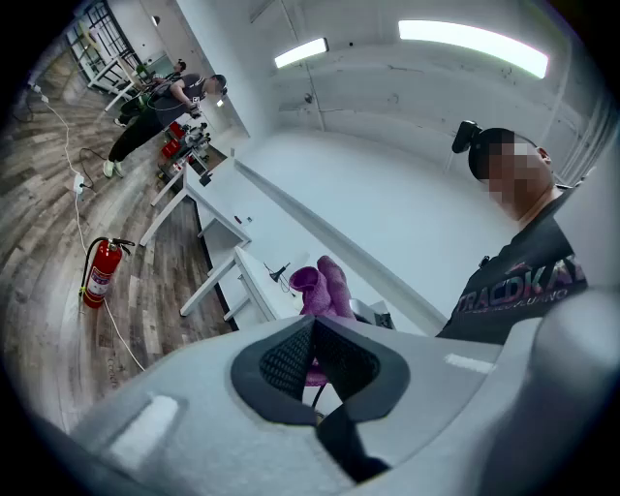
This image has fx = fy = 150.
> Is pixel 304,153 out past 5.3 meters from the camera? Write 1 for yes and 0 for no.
0
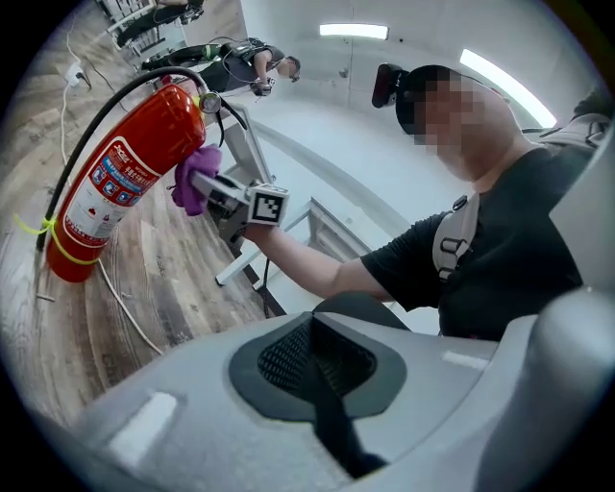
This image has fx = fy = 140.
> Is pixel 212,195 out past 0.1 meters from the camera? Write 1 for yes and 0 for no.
1
